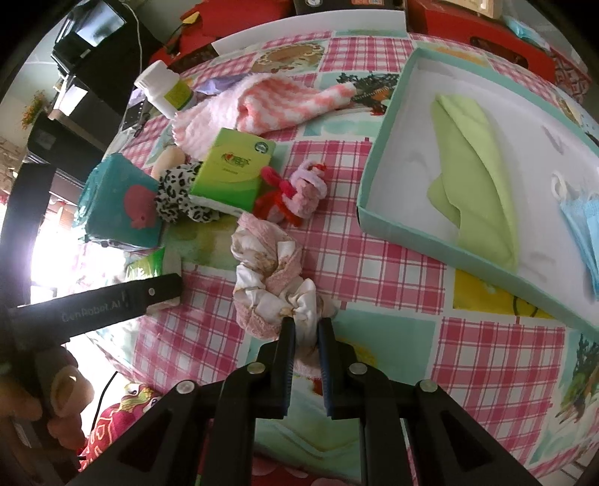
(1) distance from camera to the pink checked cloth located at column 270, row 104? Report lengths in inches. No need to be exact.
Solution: 7 in, roughly.
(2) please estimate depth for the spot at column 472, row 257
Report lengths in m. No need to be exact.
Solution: 0.09 m, roughly.
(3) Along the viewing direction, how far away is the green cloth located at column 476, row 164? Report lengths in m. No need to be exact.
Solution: 0.12 m.
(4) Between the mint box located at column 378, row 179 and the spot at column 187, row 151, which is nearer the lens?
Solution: The mint box located at column 378, row 179, it seems.
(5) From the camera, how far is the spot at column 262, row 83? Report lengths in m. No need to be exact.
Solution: That's 0.17 m.
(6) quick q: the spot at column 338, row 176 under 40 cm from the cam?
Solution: Yes
